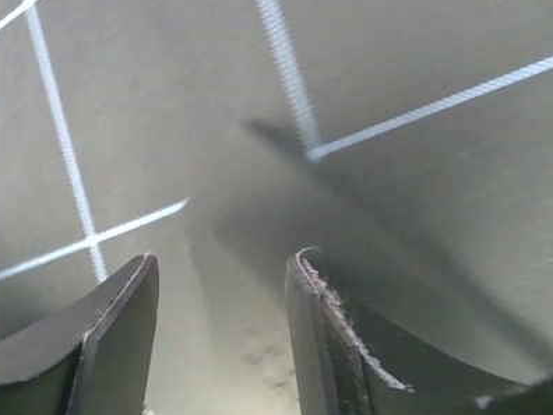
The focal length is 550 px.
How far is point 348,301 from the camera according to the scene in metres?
0.112

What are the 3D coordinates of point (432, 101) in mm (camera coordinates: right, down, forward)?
(44, -31, 161)

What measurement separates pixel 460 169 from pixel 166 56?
4.32 inches

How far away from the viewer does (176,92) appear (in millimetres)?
198

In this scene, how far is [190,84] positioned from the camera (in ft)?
0.642

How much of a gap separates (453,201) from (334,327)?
0.255 feet

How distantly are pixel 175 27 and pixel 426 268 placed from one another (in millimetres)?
120

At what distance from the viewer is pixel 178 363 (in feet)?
0.678

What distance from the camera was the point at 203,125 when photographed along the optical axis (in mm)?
195

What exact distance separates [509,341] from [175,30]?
0.488 ft

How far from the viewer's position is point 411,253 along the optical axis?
16.6 cm

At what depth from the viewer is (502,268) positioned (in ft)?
0.512

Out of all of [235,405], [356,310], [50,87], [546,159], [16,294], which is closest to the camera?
[356,310]

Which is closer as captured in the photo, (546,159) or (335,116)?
(546,159)

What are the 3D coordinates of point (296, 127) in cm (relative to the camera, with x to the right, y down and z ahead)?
(0.6, -2.6, 17.9)

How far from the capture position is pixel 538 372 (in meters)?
0.154

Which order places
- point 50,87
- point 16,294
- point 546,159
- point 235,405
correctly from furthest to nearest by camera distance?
point 16,294 > point 50,87 > point 235,405 > point 546,159

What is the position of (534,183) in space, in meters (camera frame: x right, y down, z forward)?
(0.069, -0.006, 0.152)

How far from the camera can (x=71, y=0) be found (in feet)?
0.711

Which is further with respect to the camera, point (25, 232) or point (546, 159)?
point (25, 232)

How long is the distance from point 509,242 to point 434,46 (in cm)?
5.9

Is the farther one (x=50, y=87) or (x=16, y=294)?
(x=16, y=294)

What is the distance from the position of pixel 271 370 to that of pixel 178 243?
0.057 meters
